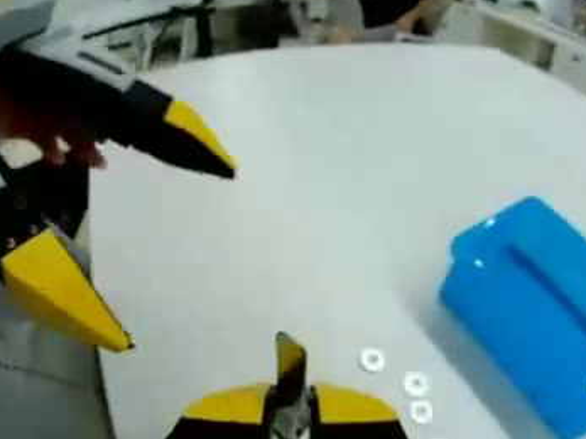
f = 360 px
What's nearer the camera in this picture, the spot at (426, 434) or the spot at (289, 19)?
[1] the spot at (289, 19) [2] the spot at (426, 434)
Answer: 2
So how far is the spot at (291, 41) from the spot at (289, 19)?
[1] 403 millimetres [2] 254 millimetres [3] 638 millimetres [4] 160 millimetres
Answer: 4
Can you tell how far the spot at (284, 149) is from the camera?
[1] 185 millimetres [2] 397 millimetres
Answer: 2
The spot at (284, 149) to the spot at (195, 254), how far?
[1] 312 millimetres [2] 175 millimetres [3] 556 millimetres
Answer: 2
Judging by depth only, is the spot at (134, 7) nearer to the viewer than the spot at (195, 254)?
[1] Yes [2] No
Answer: 2
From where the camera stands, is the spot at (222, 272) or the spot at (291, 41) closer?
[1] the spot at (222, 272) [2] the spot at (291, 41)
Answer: 1
